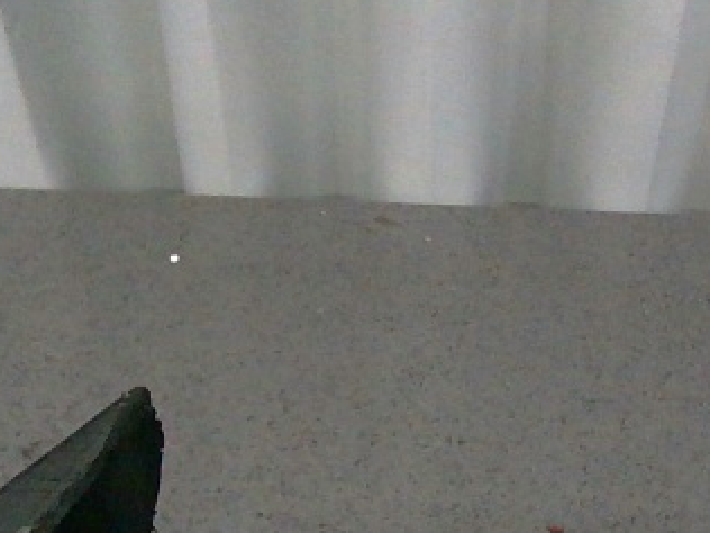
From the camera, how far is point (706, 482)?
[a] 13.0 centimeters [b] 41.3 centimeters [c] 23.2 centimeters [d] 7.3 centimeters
[b]

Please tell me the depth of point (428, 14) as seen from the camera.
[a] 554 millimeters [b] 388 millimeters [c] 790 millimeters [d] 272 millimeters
[a]

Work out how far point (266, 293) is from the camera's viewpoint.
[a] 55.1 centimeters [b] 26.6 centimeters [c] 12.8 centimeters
[a]

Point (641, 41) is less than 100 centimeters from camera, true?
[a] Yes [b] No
[a]

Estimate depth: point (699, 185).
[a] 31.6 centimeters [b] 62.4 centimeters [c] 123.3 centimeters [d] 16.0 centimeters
[b]

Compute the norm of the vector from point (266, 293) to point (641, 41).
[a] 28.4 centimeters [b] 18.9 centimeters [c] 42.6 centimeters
[a]

